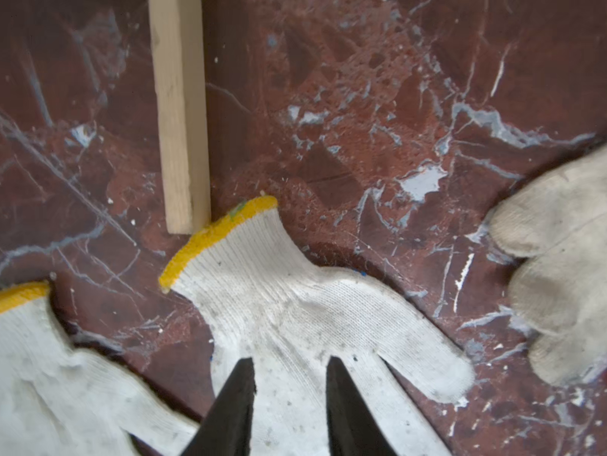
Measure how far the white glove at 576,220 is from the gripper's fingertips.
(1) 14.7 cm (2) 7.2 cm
1

